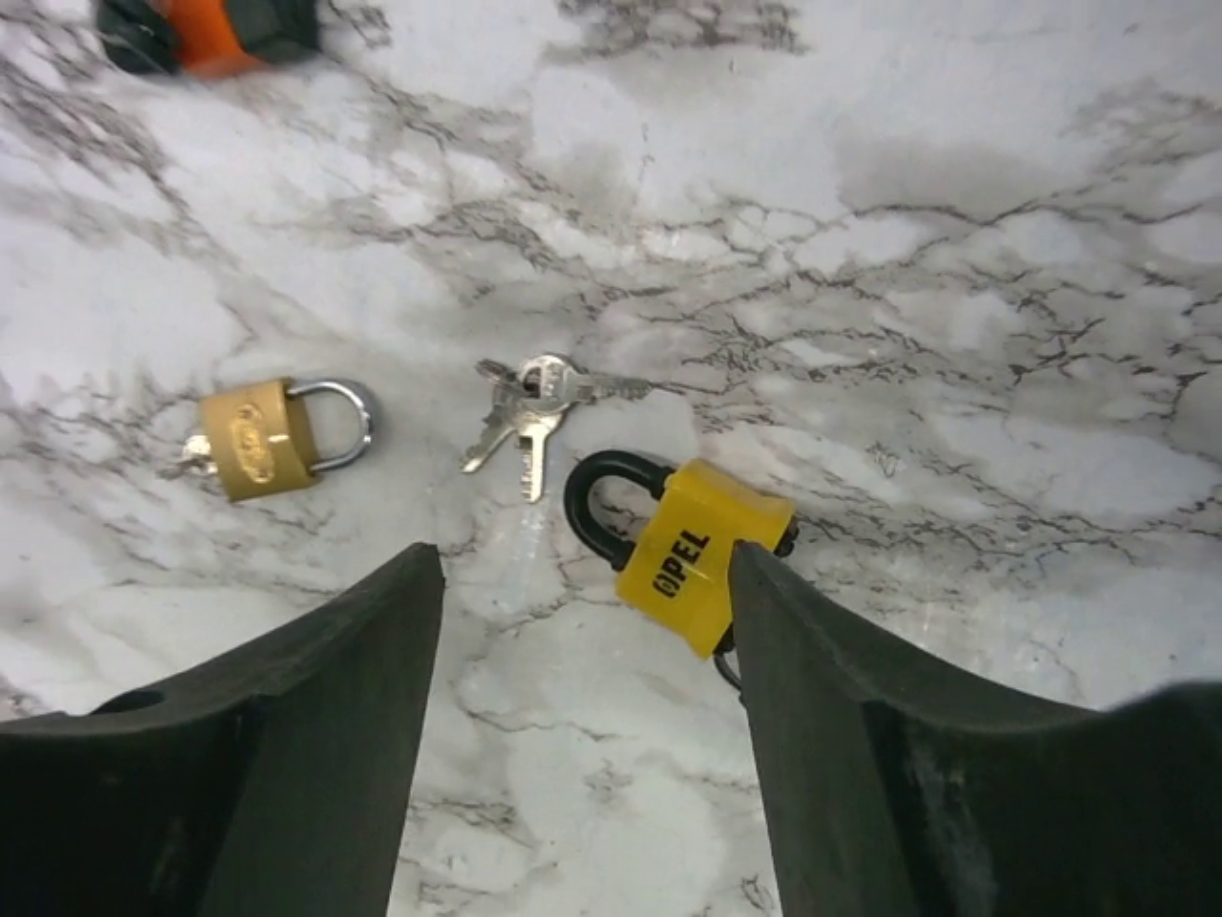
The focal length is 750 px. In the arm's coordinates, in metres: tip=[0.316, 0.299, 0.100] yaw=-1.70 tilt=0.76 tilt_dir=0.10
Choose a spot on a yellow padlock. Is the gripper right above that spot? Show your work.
Yellow padlock: pixel (705, 551)
Where the gripper would land: (647, 496)
Gap right in the picture ≈ 0.019 m
Gap up in the picture ≈ -0.012 m
Picture right, in the arm's axes = (cos(yaw), sin(yaw)) = (cos(-1.70), sin(-1.70)) = (-0.129, -0.992)
Picture up, in the arm's axes = (-sin(yaw), cos(yaw)) = (0.992, -0.129)
Move = gap right × picture right + gap up × picture up = 0.019 × (-0.129, -0.992) + (-0.012) × (0.992, -0.129) = (-0.014, -0.017) m
Target = tip + move = (0.316, 0.299) + (-0.014, -0.017) = (0.302, 0.282) m
Distance to move = √((-0.014)² + (-0.017)²) = 0.022 m
Lined up (within 0.02 m)? 0.022 ≥ 0.02, so no
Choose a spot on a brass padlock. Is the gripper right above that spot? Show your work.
Brass padlock: pixel (270, 436)
Where the gripper would land: (647, 496)
Gap right in the picture ≈ -0.122 m
Gap up in the picture ≈ 0.016 m
Picture right, in the arm's axes = (cos(yaw), sin(yaw)) = (cos(-1.70), sin(-1.70)) = (-0.129, -0.992)
Picture up, in the arm's axes = (-sin(yaw), cos(yaw)) = (0.992, -0.129)
Move = gap right × picture right + gap up × picture up = -0.122 × (-0.129, -0.992) + 0.016 × (0.992, -0.129) = (0.032, 0.119) m
Target = tip + move = (0.316, 0.299) + (0.032, 0.119) = (0.348, 0.418) m
Distance to move = √(0.032² + 0.119²) = 0.123 m
Lined up (within 0.02 m)? 0.123 ≥ 0.02, so no
